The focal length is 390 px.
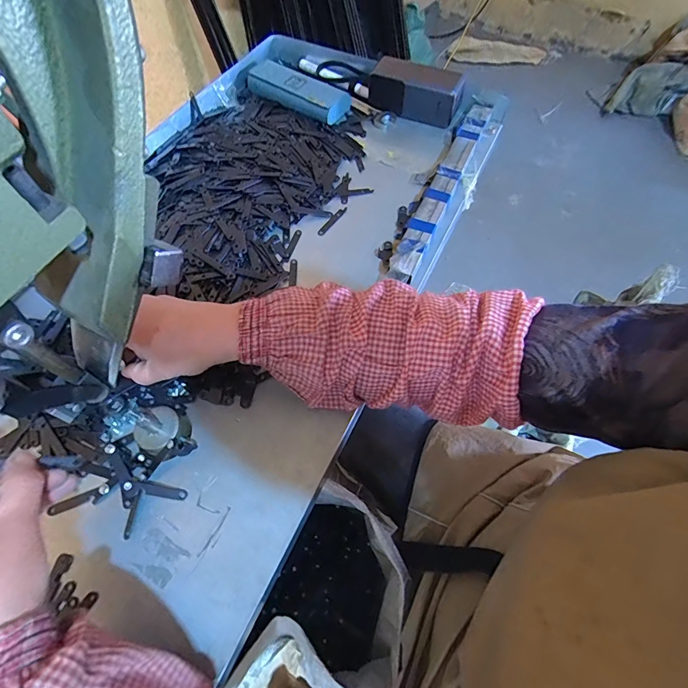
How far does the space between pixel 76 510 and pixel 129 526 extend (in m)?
0.05

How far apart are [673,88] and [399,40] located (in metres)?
1.40

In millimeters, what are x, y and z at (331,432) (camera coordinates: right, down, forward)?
(-11, 82, 358)

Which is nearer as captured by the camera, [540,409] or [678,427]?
[678,427]

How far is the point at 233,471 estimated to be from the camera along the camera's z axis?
343 millimetres

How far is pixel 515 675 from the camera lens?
24.3cm

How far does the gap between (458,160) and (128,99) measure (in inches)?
17.44

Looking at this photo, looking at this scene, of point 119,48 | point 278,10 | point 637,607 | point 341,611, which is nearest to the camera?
point 119,48

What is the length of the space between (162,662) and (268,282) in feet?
1.09

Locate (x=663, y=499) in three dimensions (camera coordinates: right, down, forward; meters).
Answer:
(0.162, 0.079, 0.195)

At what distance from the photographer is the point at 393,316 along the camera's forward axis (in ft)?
1.09

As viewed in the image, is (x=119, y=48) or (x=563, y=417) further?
(x=563, y=417)

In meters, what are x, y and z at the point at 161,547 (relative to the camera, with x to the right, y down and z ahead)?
(-0.150, 0.167, 0.316)

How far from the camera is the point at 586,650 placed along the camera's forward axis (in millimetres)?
205

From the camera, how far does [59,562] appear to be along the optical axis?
0.31m

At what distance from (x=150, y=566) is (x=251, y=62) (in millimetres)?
695

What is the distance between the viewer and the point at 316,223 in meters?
0.48

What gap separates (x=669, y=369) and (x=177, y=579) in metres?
0.38

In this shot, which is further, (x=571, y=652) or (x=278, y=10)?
(x=278, y=10)

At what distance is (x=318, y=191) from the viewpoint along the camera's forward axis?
0.50 metres

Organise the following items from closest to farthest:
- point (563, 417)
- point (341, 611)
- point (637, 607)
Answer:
point (637, 607), point (563, 417), point (341, 611)

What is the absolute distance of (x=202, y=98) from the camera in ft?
1.81

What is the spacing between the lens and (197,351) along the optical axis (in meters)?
0.32
